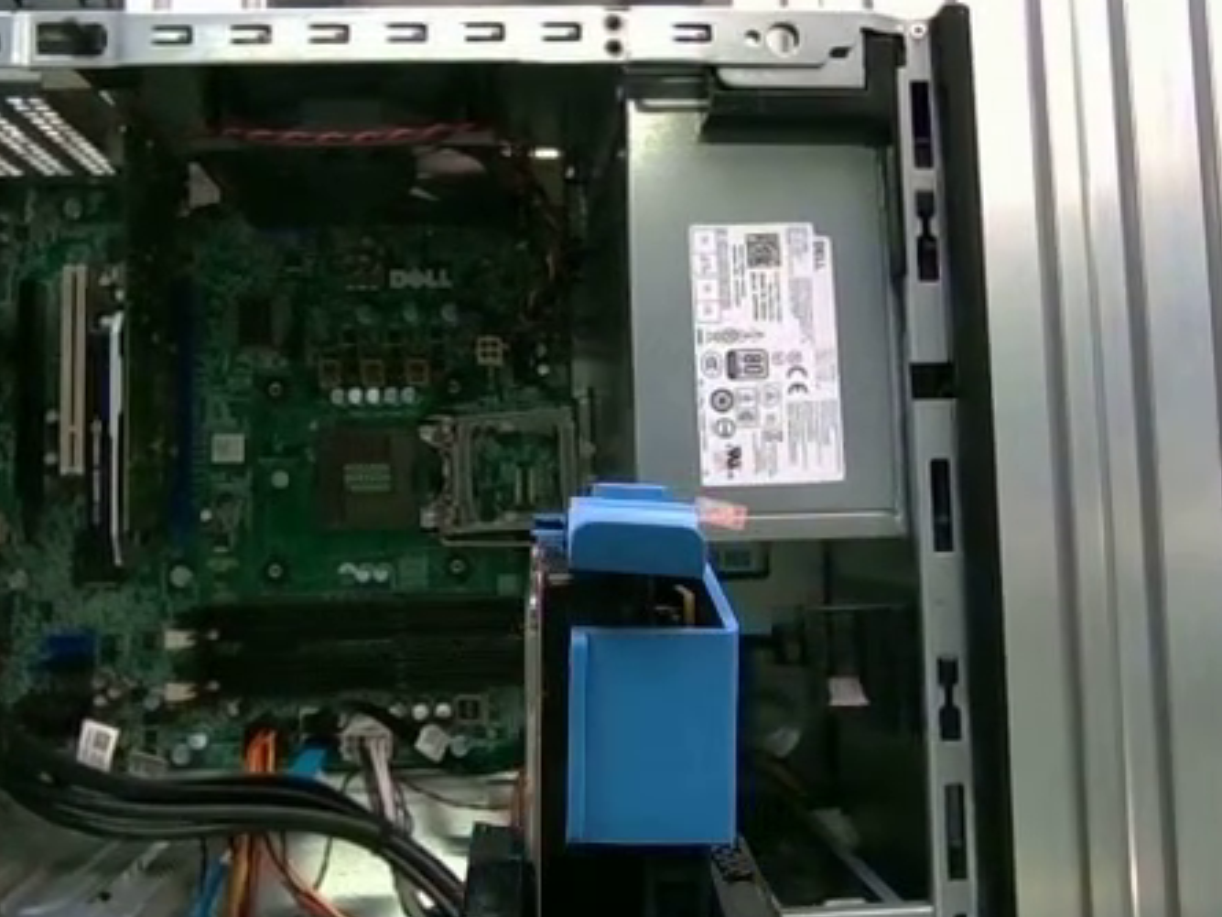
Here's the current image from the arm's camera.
Prompt: Quick one: is the power-supply box located at (759,339) under 3 centimetres wide?
Response: nope

Prompt: Which would the camera see as farther away: the motherboard located at (308,424) or the power-supply box located at (759,339)?
Response: the motherboard

Prompt: Along whichever side is longest, how long is the power-supply box located at (759,339)? No need to be exact. Write numbers in words.
Response: twelve centimetres

